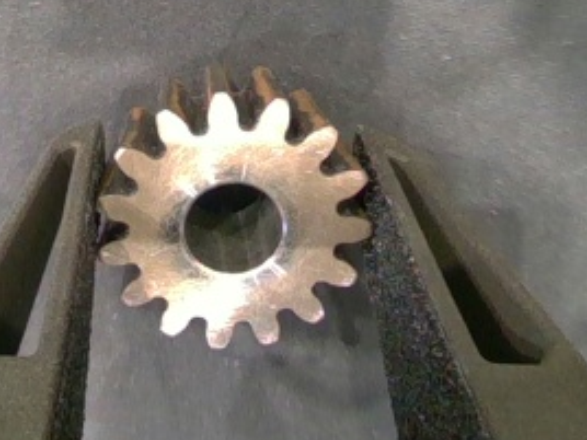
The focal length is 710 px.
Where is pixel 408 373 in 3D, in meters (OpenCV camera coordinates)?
(0.015, 0.020, 0.100)

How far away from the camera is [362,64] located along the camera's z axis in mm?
139

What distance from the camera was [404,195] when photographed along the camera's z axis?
0.353 feet

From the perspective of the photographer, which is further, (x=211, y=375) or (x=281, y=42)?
(x=211, y=375)

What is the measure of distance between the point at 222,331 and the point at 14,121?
5.7 centimetres

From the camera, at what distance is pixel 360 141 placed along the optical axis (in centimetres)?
12.7

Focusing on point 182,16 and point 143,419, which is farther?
point 143,419

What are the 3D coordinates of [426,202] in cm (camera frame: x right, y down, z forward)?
(1.9, -0.3, 10.9)

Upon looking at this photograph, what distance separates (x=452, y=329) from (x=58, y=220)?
58 millimetres

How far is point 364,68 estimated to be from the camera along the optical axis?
13.9 cm

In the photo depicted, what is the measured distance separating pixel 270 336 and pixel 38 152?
57 millimetres

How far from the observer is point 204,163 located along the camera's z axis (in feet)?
0.360

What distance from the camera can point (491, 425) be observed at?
76mm

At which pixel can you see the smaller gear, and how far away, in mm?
(231,222), 129 mm

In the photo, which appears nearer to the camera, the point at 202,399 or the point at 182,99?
the point at 182,99

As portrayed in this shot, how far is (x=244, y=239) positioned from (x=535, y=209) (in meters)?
0.065

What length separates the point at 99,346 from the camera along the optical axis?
0.494 ft

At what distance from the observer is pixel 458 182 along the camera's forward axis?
15.1 cm
